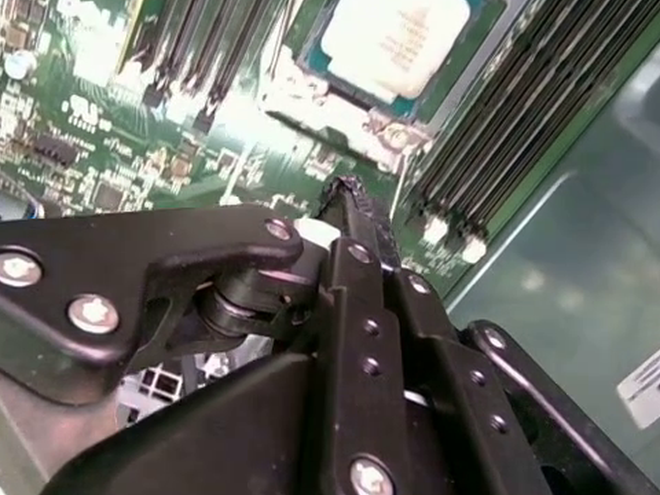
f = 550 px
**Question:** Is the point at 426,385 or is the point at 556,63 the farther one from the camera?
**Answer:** I'd go with the point at 556,63.

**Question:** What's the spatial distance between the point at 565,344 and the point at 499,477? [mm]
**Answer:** It comes to 127 mm.

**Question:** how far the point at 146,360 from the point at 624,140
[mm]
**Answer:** About 192 mm, straight-line.

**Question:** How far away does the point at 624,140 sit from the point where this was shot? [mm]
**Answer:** 208 mm.

